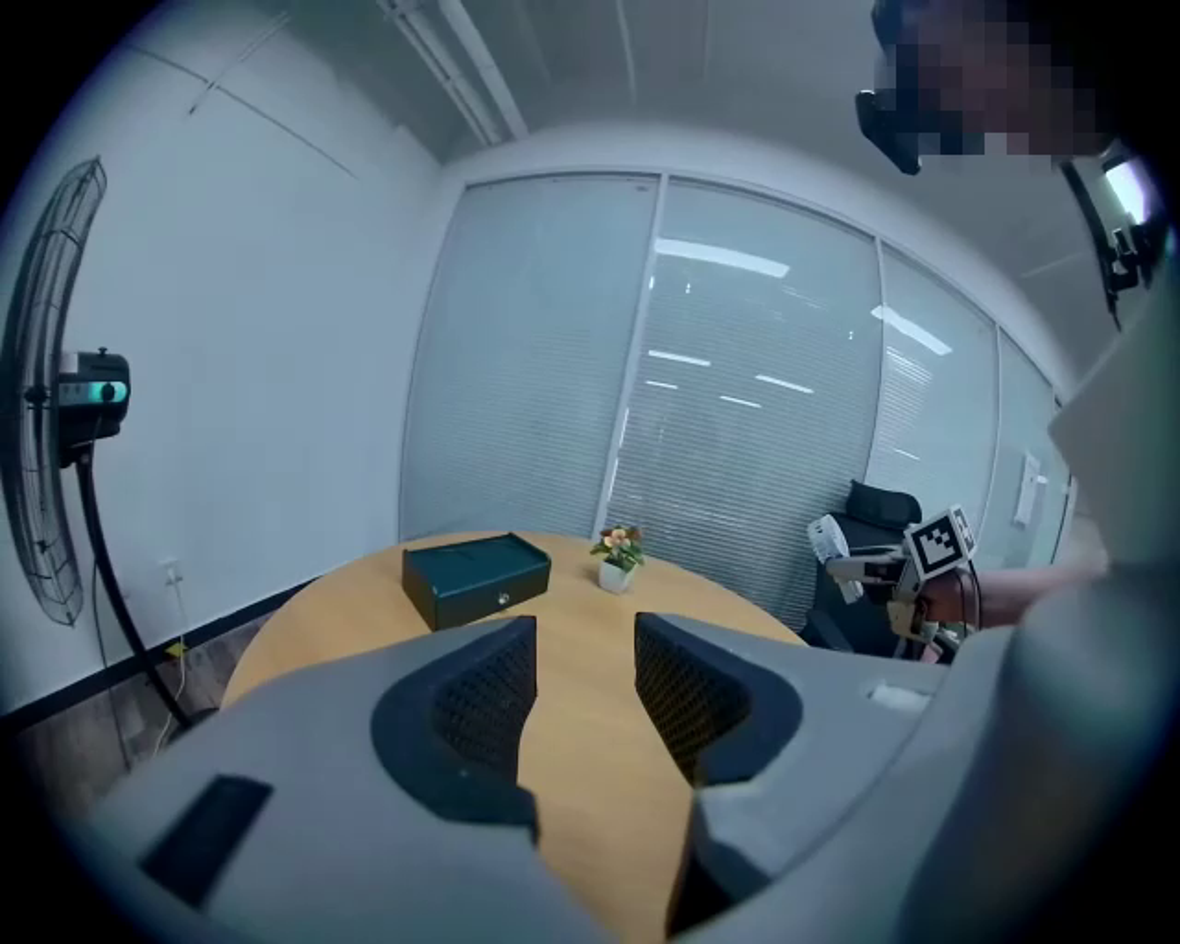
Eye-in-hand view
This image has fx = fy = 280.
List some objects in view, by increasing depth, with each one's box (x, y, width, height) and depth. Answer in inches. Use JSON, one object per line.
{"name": "dark green box", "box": [402, 533, 149, 98], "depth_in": 15.7}
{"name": "small potted flower plant", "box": [592, 525, 51, 69], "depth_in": 23.1}

